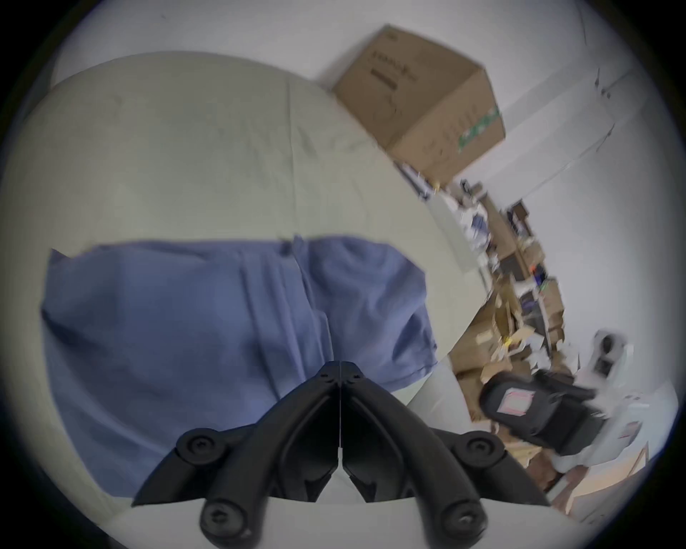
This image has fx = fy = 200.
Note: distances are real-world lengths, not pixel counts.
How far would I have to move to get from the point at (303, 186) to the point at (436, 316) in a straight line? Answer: 31.3 centimetres
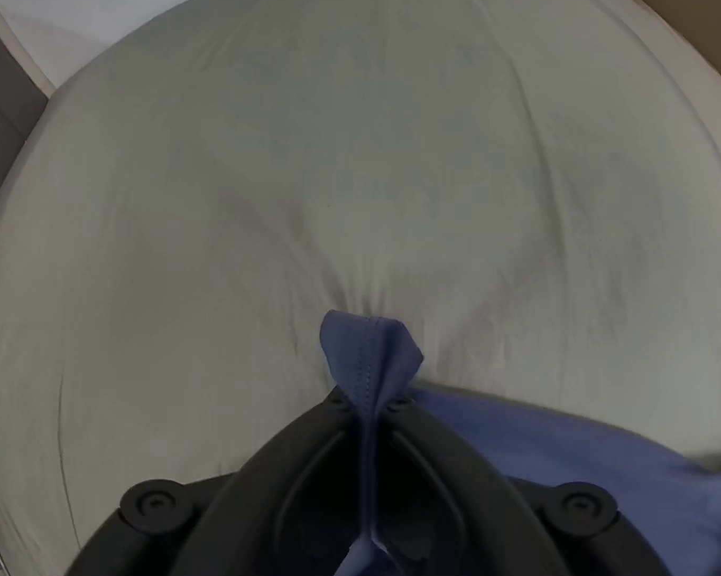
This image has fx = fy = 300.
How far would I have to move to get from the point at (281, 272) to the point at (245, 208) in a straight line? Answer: 4.1 centimetres
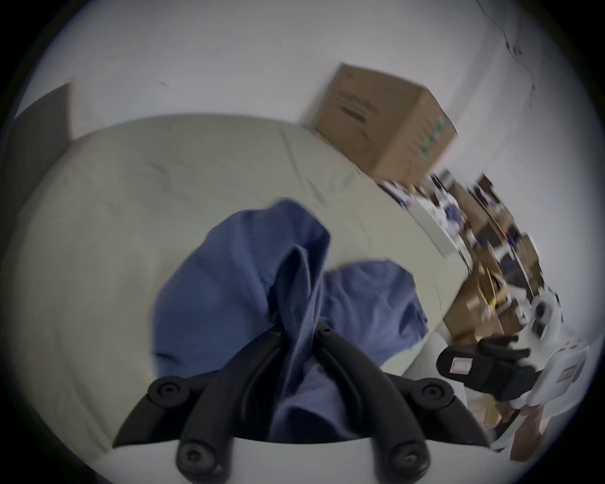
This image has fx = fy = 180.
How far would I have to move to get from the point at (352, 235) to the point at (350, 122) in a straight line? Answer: 71.3 centimetres
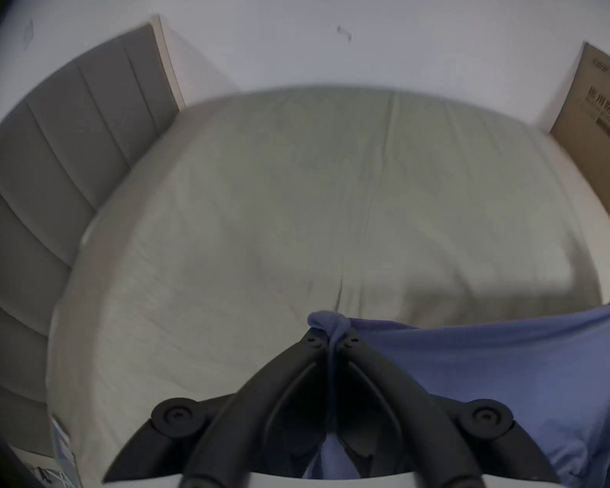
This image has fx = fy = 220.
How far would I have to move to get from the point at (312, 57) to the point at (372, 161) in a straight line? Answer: 45.0 centimetres
